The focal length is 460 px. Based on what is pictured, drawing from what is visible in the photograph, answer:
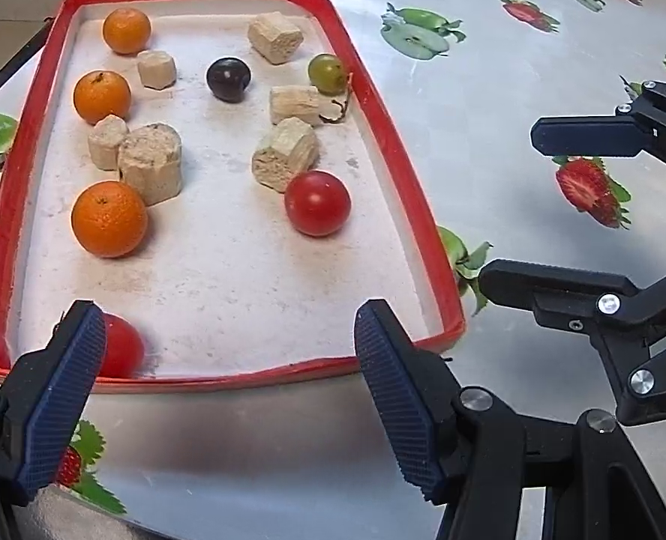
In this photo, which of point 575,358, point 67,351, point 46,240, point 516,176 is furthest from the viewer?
point 516,176

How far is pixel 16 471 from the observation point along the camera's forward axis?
5.9cm

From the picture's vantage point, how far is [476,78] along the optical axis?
33.8cm

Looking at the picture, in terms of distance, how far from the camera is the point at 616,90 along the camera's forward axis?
1.243ft

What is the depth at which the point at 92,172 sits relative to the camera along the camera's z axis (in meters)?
0.22

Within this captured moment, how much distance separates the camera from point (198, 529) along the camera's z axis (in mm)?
143

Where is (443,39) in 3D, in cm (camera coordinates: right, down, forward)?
(10.6, -19.4, 36.1)

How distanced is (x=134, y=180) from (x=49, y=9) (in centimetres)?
191.1

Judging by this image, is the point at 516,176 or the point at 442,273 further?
the point at 516,176

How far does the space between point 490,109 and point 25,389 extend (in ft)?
1.10

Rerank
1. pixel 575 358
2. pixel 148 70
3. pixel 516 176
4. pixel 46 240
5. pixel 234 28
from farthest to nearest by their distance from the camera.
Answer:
pixel 234 28 > pixel 516 176 > pixel 148 70 > pixel 575 358 > pixel 46 240

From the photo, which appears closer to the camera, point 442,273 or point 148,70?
point 442,273

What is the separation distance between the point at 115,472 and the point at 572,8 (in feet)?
2.13

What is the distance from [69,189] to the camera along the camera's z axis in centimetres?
21.7

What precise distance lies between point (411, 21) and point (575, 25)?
244 millimetres

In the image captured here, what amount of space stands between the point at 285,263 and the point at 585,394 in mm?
177

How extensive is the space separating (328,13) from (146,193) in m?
0.21

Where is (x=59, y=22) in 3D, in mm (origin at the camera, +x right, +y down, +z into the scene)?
(-185, -170, 245)

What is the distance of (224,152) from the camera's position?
0.817 ft

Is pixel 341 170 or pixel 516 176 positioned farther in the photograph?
pixel 516 176

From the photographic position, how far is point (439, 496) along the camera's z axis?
0.249 ft

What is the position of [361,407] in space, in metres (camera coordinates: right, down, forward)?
(0.014, 0.060, 0.197)

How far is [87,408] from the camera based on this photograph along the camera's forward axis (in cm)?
17.1
